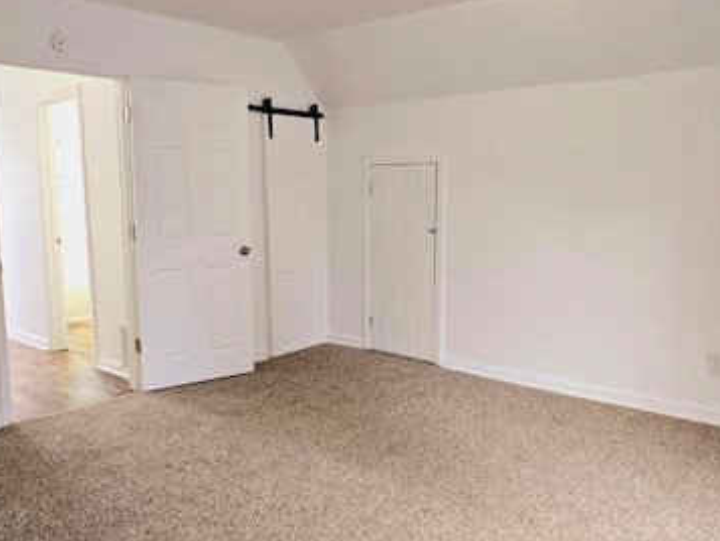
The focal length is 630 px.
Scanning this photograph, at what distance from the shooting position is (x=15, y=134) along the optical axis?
5349mm

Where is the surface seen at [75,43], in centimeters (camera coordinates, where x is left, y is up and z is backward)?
(171, 136, -372)

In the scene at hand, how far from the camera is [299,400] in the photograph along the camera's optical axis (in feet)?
13.2

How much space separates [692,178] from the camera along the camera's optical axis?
12.2 feet

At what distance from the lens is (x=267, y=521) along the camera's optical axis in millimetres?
2536

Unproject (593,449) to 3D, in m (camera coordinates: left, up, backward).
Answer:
(-1.21, -0.93, -3.33)

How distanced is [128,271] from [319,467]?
206 cm

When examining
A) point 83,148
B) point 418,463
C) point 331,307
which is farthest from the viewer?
point 331,307

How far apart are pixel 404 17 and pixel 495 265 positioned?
181cm

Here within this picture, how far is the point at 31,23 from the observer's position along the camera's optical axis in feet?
11.5

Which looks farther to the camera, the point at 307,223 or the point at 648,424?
the point at 307,223

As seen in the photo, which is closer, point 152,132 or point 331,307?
point 152,132

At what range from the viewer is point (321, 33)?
4606 mm

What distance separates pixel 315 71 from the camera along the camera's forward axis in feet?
16.5

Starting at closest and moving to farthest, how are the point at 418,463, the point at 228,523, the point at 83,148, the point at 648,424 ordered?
the point at 228,523 → the point at 418,463 → the point at 648,424 → the point at 83,148

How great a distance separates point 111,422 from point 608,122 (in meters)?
3.51

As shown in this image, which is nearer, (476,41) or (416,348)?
(476,41)

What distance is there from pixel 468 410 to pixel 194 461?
1.69m

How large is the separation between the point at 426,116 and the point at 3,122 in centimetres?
373

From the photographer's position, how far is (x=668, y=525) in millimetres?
2572

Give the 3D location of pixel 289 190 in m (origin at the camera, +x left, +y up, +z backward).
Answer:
(0.58, 0.65, -5.13)

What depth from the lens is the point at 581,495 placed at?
2.82m

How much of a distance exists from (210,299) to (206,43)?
5.94ft
